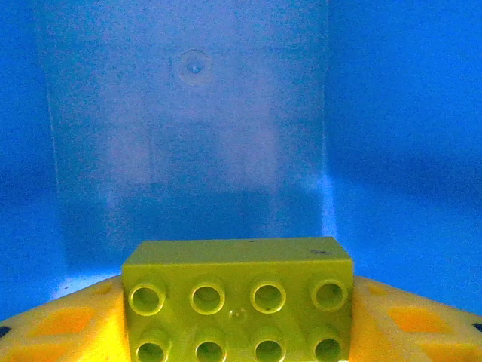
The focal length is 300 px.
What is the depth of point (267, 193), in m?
0.138
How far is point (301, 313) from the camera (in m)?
0.081
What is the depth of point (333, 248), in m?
0.089
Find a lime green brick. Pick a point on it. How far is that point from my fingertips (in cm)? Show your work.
Where the fingertips would meet: pixel (239, 294), depth ~ 9.3 cm
Lime green brick: pixel (260, 299), depth ~ 8.0 cm
Forward = object depth - fingertip depth = 8.0 - 9.3 = -1.3 cm
Right of the fingertips ~ 0.6 cm
Down from the fingertips ~ -0.3 cm
Total distance = sqrt(forward**2 + right**2 + down**2) = sqrt((-1.3)**2 + 0.6**2 + (-0.3)**2) = 1.5 cm
